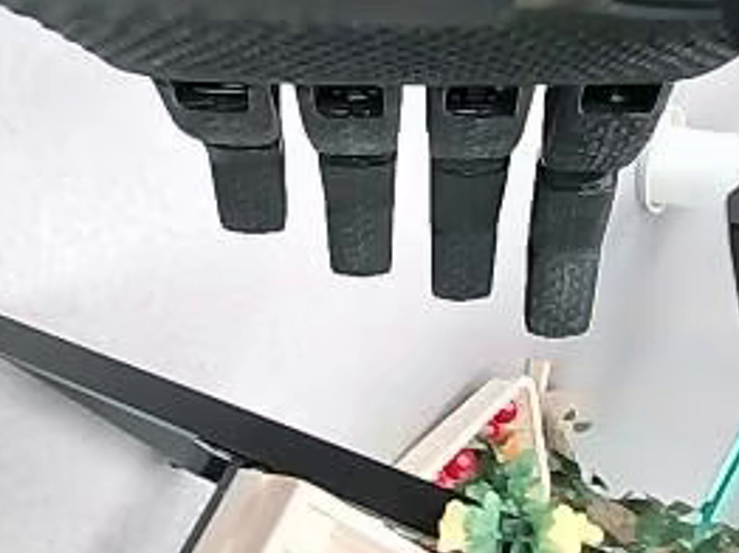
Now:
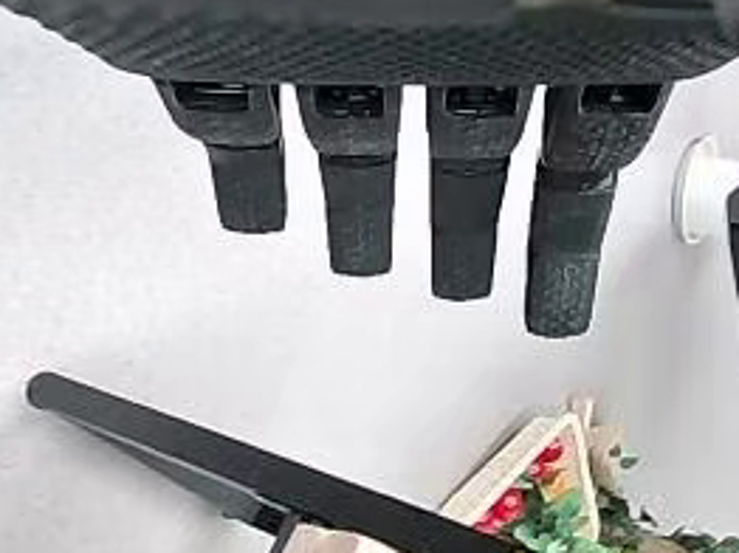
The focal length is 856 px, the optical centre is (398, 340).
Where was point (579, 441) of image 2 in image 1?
[534, 404]
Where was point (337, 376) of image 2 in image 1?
[292, 329]
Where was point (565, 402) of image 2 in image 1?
[523, 364]
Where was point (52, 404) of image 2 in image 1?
out of view
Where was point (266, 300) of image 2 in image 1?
[221, 248]
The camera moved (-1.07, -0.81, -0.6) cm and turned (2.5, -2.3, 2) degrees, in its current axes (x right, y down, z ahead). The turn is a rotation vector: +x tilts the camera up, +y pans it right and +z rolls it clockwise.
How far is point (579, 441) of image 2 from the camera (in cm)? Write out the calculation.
Same point in image 1: (534, 404)
Lens distortion: small
Corrected for the turn = (534, 404) rotated by (-2.5, 2.3, -2) degrees = (573, 437)
Parallax in x = 573 - 579 = -6 px, too small to triangulate
Estimated depth ≈ 143.8 cm
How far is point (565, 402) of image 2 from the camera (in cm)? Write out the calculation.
Same point in image 1: (523, 364)
Lens distortion: small
Corrected for the turn = (523, 364) rotated by (-2.5, 2.3, -2) degrees = (560, 397)
Parallax in x = 560 - 565 = -5 px, too small to triangulate
Estimated depth ≈ 153.0 cm
